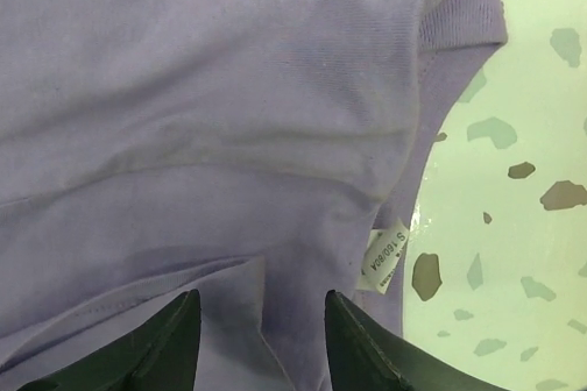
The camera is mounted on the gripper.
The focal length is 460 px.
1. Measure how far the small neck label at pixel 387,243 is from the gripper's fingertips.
2.0 inches.
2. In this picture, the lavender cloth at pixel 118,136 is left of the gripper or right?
Left.
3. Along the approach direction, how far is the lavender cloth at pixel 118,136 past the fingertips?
1.7 inches.
